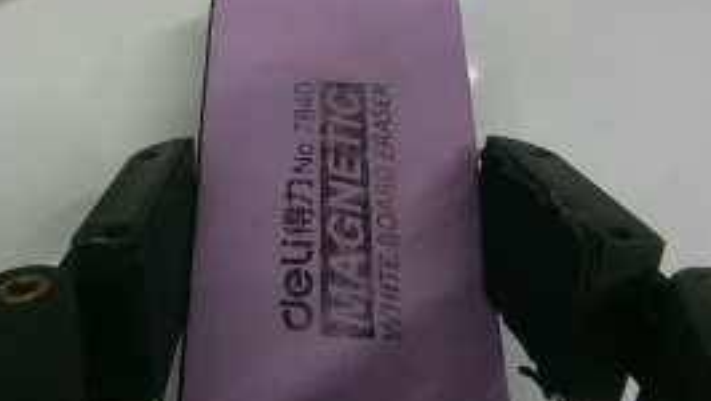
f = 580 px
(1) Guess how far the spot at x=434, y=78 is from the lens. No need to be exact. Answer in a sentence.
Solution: From the lens, the spot at x=434, y=78 is about 10 cm away.
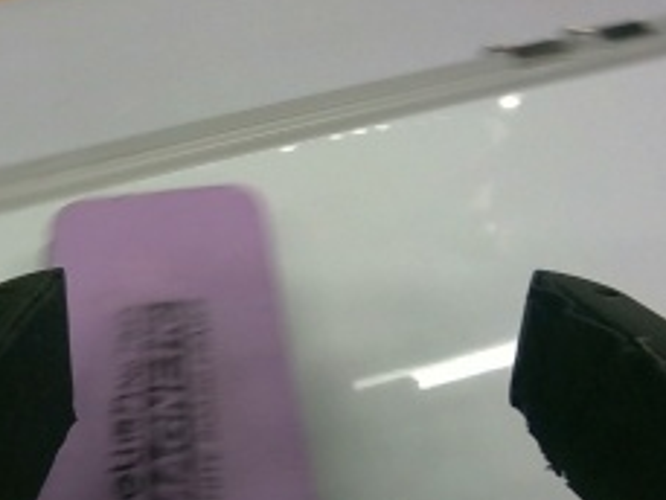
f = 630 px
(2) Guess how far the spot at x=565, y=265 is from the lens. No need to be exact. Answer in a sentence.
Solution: From the lens, the spot at x=565, y=265 is about 18 cm away.
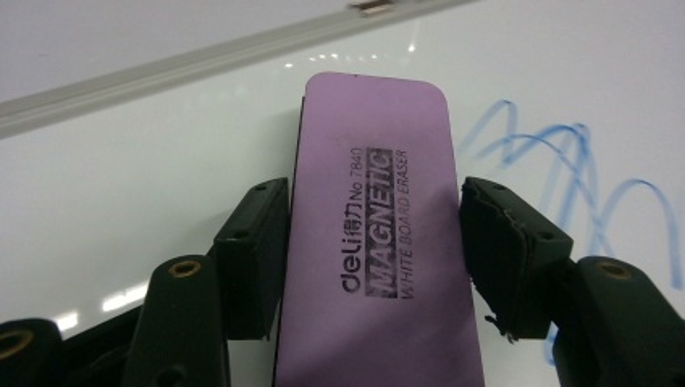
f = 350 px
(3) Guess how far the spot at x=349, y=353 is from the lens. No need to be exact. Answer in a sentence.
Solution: From the lens, the spot at x=349, y=353 is about 7 cm away.
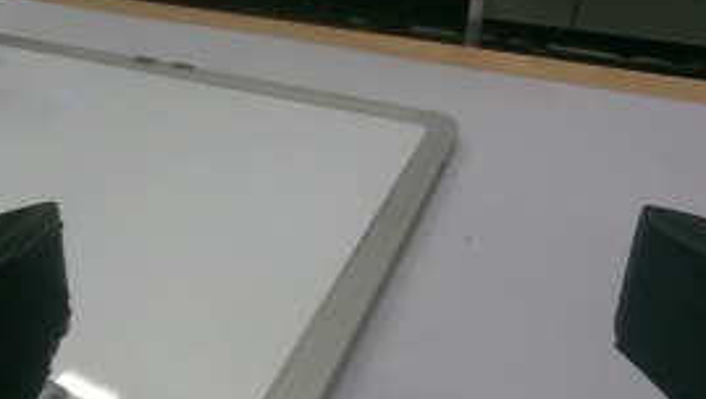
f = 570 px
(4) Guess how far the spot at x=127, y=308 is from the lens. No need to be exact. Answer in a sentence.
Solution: From the lens, the spot at x=127, y=308 is about 22 cm away.
